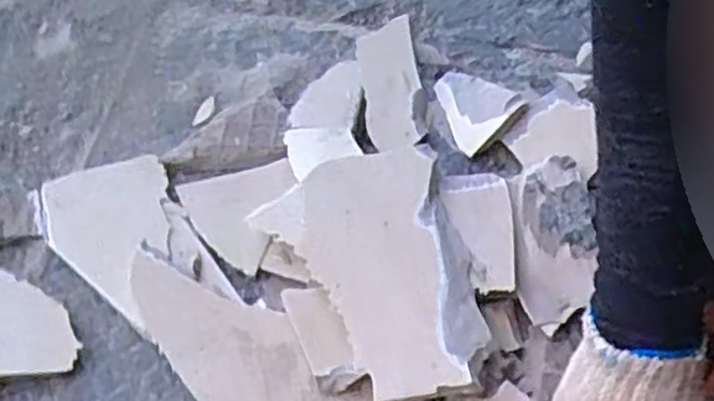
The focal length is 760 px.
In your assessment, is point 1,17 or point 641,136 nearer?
point 641,136

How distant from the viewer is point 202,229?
598 millimetres

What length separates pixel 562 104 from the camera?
0.633 metres

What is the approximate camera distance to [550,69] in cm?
67.0

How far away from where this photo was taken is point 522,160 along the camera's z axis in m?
0.629

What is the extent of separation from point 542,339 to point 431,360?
0.300 feet

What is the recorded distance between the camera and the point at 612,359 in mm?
377

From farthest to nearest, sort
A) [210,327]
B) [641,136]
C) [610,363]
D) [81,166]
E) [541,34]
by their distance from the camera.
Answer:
[541,34] → [81,166] → [210,327] → [641,136] → [610,363]

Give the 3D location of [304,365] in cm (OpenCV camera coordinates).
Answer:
(-3.7, 11.6, 53.8)

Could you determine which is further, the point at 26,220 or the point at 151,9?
the point at 151,9

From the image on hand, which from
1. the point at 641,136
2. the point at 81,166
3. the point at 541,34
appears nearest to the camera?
the point at 641,136

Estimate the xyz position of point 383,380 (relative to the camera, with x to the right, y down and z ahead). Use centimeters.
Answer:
(1.8, 12.0, 50.9)

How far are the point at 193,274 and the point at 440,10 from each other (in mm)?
335

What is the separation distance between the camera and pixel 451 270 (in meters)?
0.551

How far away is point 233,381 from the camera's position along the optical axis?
0.534 metres

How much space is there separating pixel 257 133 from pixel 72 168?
0.152 m

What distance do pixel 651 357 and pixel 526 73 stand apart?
0.354 m

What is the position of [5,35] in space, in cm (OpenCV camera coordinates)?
(-30.4, -14.3, 66.5)

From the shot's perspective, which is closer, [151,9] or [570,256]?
[570,256]

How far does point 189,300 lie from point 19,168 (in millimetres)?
192

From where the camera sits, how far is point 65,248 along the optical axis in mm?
591

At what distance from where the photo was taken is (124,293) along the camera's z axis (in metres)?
0.565

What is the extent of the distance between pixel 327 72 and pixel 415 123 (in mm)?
94
